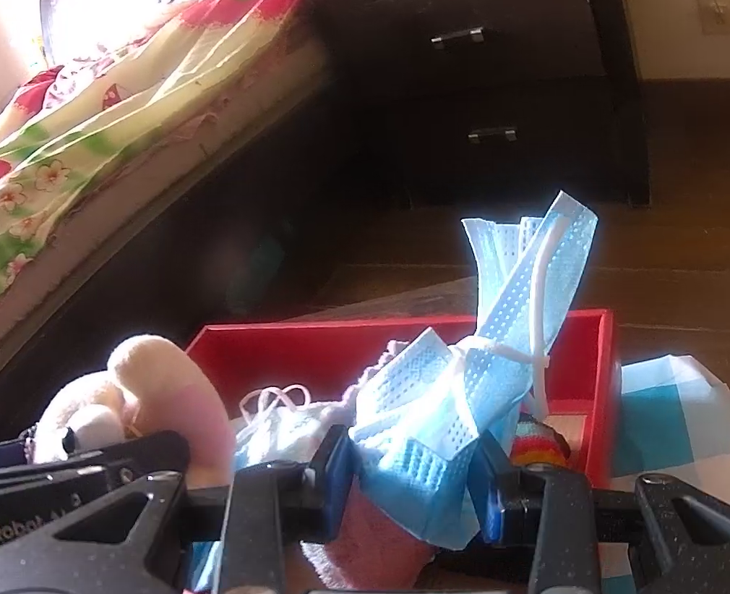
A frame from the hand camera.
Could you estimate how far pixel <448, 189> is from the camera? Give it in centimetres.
104.9
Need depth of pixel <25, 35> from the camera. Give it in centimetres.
199.8
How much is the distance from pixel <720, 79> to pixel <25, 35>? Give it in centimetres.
276.2
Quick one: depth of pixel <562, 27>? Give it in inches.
28.2
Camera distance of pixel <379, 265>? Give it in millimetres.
1008
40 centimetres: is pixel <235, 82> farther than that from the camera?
yes
